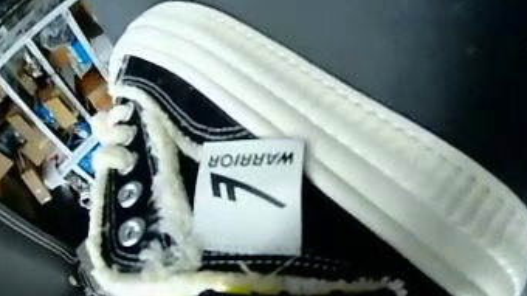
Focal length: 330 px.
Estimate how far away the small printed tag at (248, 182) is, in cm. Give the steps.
Real span: about 3.5 cm
Endpoints: (247, 252), (249, 139)
Span in pixels = sqrt((249 - 247)^2 + (252 - 139)^2) = 113 px
Distance = focal length * real span / span in pixels = 330 * 3.5 / 113 = 10.2 cm
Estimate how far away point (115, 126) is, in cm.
14.1
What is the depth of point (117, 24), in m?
0.331
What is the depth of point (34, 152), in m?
2.152
